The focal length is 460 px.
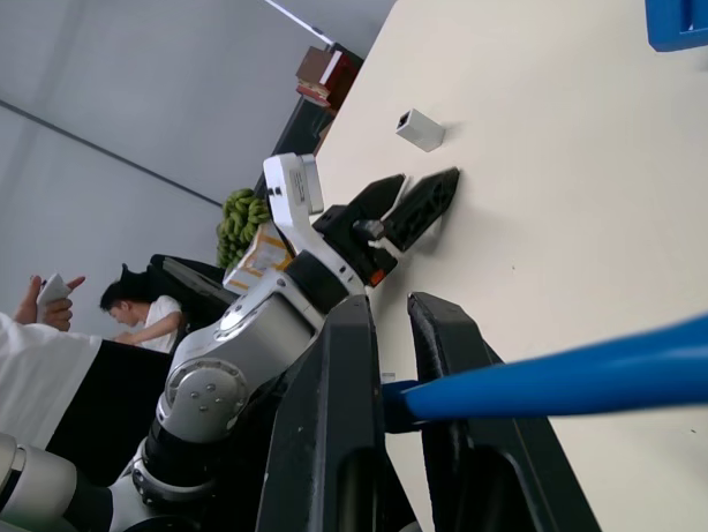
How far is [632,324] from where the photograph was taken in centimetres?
17.9

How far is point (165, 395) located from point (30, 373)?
77.2 cm

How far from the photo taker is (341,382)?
0.217ft

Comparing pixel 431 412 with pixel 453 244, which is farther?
pixel 453 244

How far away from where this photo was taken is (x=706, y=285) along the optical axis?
0.162 metres

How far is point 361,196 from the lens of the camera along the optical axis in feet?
1.130

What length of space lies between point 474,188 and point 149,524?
0.313 meters

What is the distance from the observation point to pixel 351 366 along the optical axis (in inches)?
2.71

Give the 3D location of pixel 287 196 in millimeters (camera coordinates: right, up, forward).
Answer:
(-41, 43, 280)

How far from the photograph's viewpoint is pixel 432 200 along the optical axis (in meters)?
0.316

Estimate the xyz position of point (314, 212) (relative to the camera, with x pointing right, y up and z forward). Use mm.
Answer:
(-26, 34, 295)

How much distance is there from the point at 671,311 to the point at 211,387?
23.7 cm

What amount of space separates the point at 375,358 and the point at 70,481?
322mm

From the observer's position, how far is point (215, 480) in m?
0.311

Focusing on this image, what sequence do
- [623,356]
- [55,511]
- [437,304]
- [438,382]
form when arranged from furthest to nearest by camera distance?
1. [55,511]
2. [437,304]
3. [438,382]
4. [623,356]

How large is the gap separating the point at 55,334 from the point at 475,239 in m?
0.948

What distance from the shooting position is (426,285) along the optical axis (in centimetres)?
30.8

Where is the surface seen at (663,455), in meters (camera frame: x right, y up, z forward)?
(0.104, -0.063, 0.153)

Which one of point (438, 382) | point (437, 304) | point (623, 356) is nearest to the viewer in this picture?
point (623, 356)

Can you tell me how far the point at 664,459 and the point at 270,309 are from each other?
206mm

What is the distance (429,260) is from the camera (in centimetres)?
31.6

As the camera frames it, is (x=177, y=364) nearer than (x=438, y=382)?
No

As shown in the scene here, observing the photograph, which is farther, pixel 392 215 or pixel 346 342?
pixel 392 215
